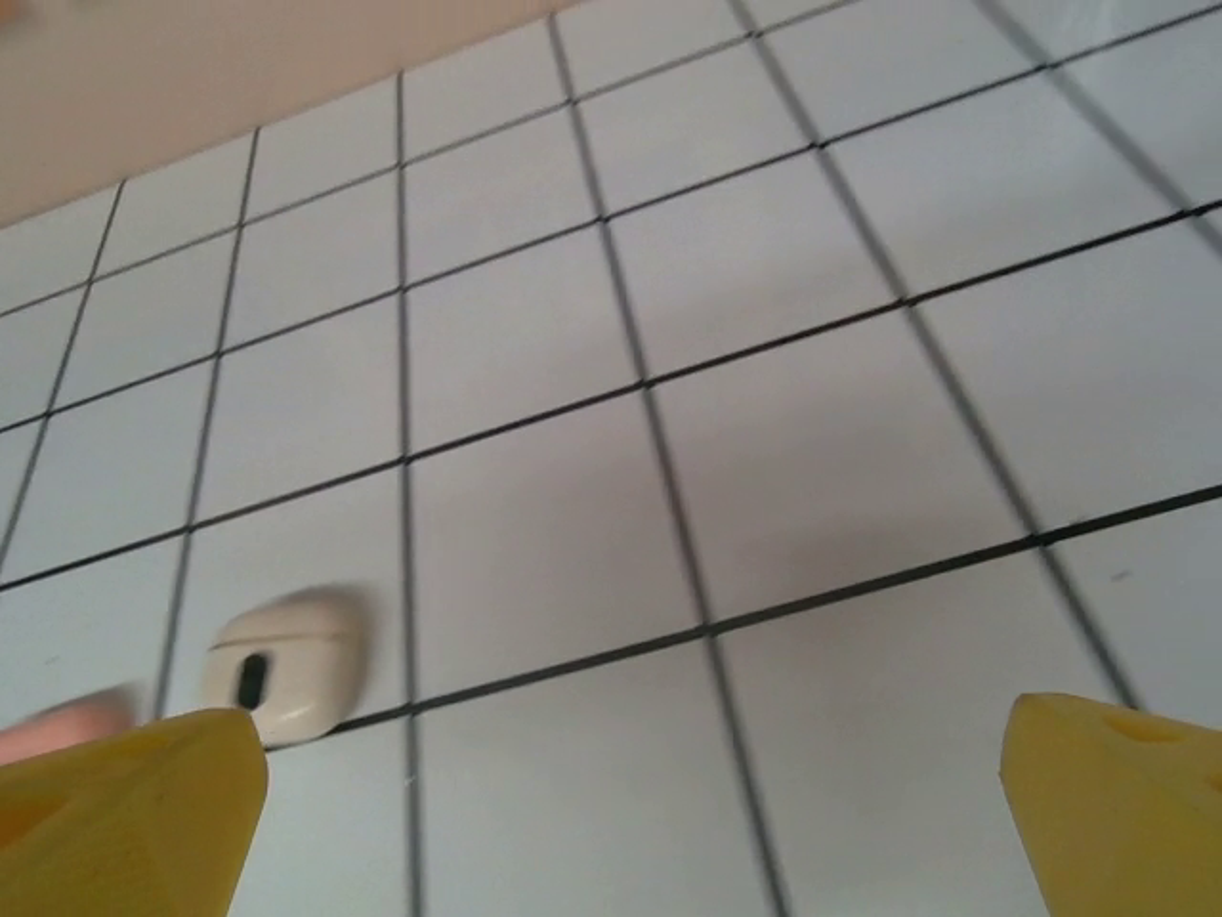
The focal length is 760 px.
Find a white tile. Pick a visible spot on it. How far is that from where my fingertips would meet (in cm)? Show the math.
Where the fingertips would meet: pixel (627, 745), depth ≈ 9.3 cm
White tile: pixel (596, 774), depth ≈ 21.8 cm
Forward = object depth − fingertip depth = 21.8 − 9.3 = 12.5 cm
Right of the fingertips ≈ -0.6 cm
Down from the fingertips ≈ 5.5 cm
Straight-line distance = √(forward² + right² + down²) = √(12.5² + (-0.6)² + 5.5²) = 13.7 cm
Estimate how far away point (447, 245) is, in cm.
36.4
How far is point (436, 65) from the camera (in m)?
0.459
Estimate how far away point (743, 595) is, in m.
0.234
